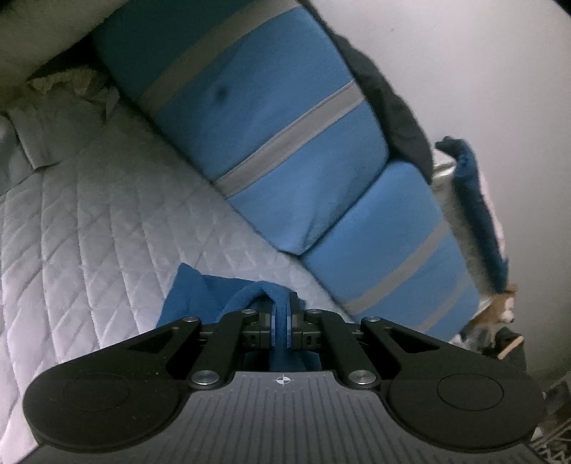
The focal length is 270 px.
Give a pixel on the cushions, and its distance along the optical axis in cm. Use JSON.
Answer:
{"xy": [271, 143], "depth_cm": 38.0}

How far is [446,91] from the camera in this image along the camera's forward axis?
0.603m

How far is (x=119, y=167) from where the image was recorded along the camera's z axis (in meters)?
0.275

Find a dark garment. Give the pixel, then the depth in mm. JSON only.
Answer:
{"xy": [393, 107], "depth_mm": 475}

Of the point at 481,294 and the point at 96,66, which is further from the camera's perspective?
the point at 481,294

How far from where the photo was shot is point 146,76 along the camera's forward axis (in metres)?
0.296

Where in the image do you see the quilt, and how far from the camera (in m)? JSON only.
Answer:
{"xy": [89, 228], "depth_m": 0.209}

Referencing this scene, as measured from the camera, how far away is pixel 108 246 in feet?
0.723

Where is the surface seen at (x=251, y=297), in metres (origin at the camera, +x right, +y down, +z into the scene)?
(-0.017, 0.031, 0.138)

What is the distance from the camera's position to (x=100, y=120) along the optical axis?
269 millimetres

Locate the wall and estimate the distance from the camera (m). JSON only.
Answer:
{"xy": [464, 54], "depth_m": 0.518}

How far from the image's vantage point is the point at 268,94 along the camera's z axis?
346 millimetres

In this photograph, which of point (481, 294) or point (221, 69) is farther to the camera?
point (481, 294)

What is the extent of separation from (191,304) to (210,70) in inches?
12.31

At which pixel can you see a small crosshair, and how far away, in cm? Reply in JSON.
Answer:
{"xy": [284, 380], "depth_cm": 6.1}

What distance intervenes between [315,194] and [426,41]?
0.635m

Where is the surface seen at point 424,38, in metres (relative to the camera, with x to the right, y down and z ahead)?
(0.414, -0.593, 0.525)

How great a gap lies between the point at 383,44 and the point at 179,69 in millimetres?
596

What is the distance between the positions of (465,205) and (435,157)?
0.492 ft

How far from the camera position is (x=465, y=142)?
559 mm

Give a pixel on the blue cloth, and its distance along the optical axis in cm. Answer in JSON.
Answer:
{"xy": [200, 296], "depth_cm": 24.8}

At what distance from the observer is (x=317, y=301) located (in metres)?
0.504

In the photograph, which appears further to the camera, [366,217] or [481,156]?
[481,156]
